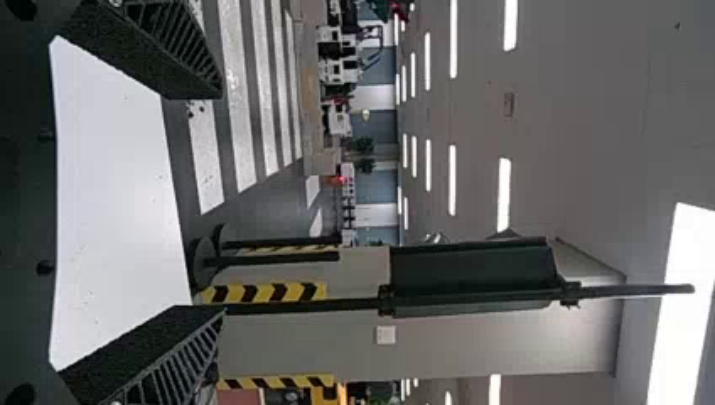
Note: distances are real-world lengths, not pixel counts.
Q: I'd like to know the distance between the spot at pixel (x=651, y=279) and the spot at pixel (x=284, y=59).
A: 4.82 metres
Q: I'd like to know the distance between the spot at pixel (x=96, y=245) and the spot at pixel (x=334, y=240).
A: 2.33 metres
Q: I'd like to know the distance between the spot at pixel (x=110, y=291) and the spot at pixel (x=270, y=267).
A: 2.17 metres
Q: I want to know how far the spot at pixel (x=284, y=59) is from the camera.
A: 5.17 metres
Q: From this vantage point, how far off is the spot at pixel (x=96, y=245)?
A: 0.42 metres
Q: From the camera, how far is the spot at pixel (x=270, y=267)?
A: 2.56 metres
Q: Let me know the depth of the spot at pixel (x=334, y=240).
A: 2.74 metres
